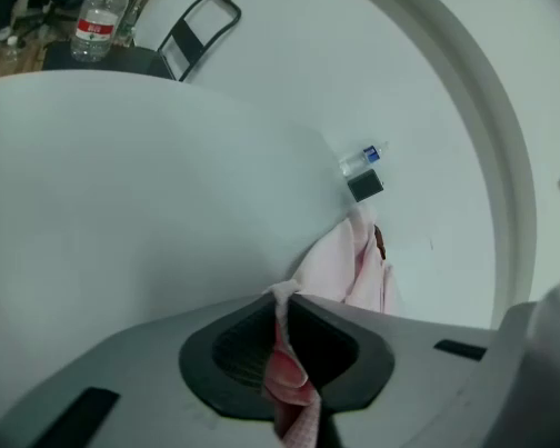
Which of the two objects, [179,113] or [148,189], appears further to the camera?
[179,113]

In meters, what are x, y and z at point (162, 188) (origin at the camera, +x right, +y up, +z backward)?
(-0.073, 0.021, -0.090)

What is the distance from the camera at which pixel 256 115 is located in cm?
23.0

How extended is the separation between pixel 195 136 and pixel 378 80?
78.4 cm

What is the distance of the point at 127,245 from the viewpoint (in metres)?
0.07

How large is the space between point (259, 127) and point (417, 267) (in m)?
0.95

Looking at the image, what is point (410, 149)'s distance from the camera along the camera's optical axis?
0.55m

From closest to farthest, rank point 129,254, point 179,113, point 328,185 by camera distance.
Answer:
point 129,254 → point 179,113 → point 328,185

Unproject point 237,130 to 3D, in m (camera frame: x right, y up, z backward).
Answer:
(-0.050, 0.108, -0.174)

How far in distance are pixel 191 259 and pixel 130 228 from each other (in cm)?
3.8

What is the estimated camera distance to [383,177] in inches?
25.24

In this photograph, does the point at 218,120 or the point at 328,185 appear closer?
the point at 218,120

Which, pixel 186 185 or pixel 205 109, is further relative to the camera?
pixel 205 109

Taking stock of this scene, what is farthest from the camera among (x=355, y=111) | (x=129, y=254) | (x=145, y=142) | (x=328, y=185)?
(x=355, y=111)

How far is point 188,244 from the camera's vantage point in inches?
3.68

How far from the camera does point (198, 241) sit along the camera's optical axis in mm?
99

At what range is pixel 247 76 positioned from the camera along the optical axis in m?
0.69

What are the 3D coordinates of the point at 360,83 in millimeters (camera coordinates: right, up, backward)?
(336, 575, -524)

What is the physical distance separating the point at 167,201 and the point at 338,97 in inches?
31.02

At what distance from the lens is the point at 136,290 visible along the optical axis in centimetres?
6.3

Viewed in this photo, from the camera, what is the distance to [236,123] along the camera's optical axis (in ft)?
0.58

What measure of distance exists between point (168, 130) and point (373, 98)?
0.77 m

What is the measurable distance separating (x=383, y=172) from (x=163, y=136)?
770mm
